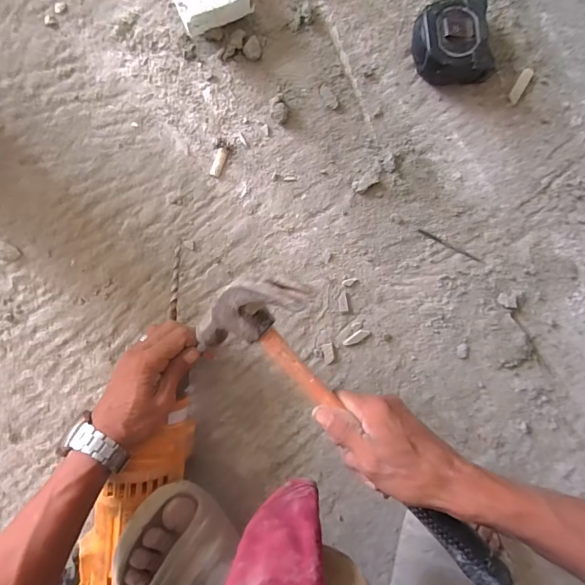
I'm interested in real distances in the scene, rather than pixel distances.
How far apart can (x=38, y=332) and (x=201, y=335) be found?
213mm

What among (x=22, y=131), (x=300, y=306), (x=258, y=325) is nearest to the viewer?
(x=300, y=306)

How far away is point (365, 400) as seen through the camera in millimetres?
312

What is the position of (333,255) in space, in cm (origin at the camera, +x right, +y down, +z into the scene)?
(4.7, -4.3, 45.1)

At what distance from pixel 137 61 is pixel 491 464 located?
0.612 meters

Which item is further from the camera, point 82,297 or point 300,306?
point 82,297

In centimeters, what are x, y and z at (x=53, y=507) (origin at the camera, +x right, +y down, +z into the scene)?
(-17.7, 16.0, 30.2)

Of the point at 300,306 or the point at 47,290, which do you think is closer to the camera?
the point at 300,306

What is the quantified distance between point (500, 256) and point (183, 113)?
0.397 metres

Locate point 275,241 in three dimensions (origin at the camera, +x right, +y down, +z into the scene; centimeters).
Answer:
(-1.9, -5.8, 44.8)

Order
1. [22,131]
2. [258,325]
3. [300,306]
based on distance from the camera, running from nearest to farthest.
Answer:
1. [300,306]
2. [258,325]
3. [22,131]

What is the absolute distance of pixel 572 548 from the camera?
25.3 cm

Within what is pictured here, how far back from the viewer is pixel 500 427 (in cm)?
46.7

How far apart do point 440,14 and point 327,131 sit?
16.1 centimetres

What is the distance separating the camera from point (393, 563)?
1.520 feet

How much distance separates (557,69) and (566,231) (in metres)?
0.187

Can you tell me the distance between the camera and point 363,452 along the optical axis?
0.936 feet

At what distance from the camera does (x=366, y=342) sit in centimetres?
45.6

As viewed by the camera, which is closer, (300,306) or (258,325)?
(300,306)

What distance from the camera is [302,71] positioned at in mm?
436

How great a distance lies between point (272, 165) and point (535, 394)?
406 millimetres

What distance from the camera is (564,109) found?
0.454 metres

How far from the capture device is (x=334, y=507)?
45.9 centimetres
